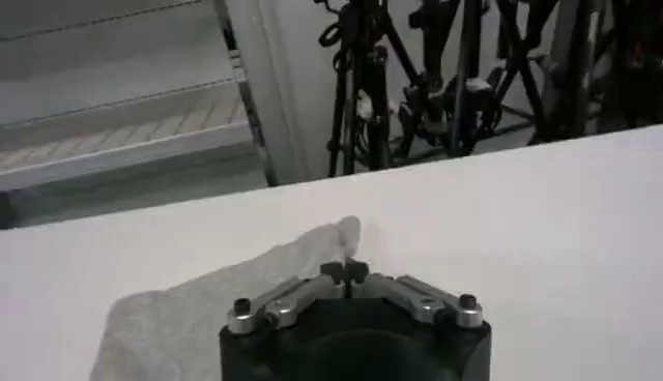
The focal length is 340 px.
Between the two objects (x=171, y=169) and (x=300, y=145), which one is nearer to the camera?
(x=171, y=169)

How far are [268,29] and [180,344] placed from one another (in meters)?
1.011

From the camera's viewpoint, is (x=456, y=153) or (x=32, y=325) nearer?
(x=32, y=325)

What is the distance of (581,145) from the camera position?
0.306 metres

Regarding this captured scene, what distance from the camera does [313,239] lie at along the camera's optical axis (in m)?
0.258

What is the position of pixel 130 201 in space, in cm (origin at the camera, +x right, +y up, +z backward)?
(-67.1, -1.3, -111.1)

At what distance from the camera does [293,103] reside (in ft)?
3.778

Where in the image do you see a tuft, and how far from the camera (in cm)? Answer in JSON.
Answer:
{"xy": [347, 237], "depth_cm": 25.1}

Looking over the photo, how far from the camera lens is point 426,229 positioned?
250 millimetres

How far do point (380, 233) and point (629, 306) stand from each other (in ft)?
0.479

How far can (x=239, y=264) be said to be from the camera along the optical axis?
0.824 feet

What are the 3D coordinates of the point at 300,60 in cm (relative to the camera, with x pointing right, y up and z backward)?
(-11.2, 43.9, -110.0)

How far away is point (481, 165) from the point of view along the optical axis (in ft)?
1.011

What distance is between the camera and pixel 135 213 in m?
0.342

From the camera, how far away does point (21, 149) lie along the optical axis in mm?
806

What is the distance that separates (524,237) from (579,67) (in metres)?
0.764

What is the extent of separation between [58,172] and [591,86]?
116.0 centimetres

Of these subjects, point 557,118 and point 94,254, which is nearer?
point 94,254
